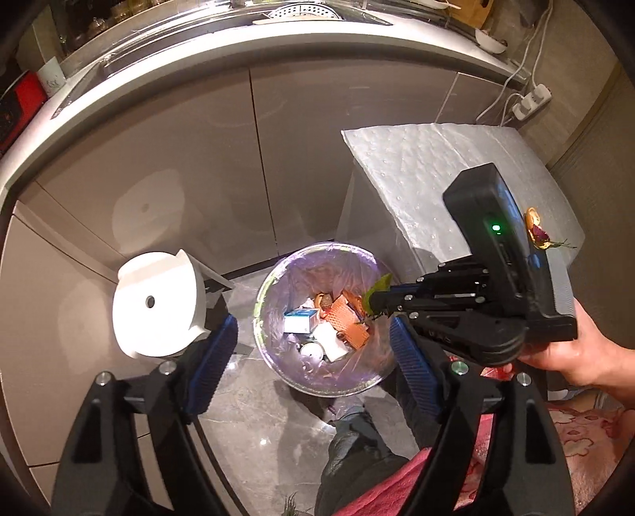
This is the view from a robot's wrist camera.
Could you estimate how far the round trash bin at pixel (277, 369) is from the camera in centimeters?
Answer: 37.0
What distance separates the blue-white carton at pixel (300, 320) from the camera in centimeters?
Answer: 53.0
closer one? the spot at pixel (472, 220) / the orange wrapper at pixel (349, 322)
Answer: spot at pixel (472, 220)
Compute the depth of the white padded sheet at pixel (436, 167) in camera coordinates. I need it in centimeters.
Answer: 34.1
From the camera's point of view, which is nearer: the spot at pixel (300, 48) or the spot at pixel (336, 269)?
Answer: spot at pixel (300, 48)
